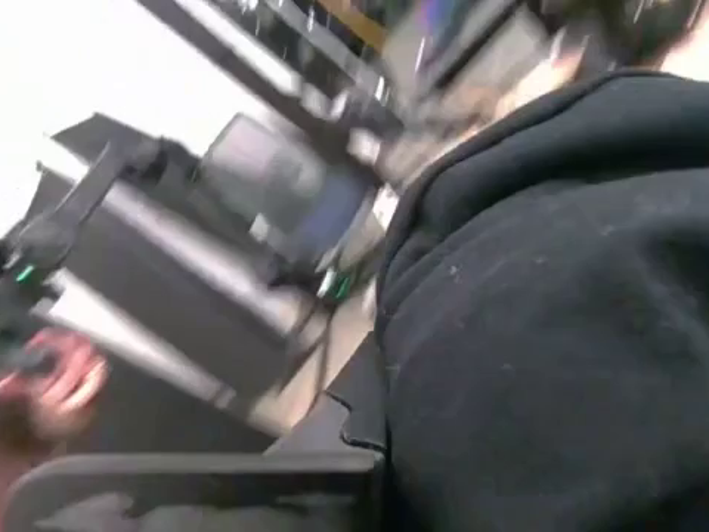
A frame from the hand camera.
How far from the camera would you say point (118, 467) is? Approximately 3.5 cm.
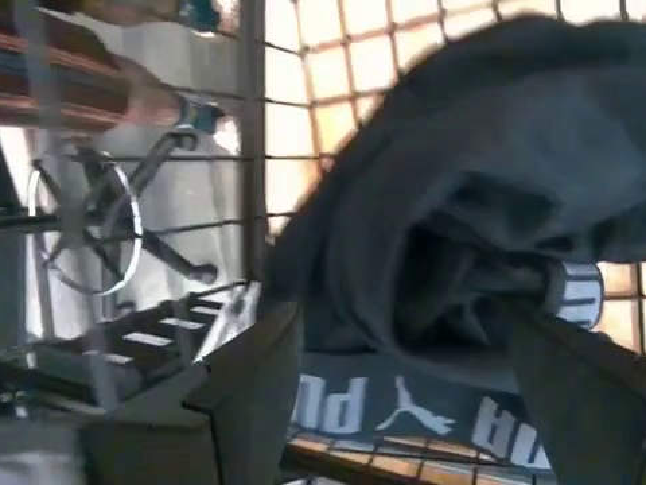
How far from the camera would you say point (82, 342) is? Approximately 38.5 cm.
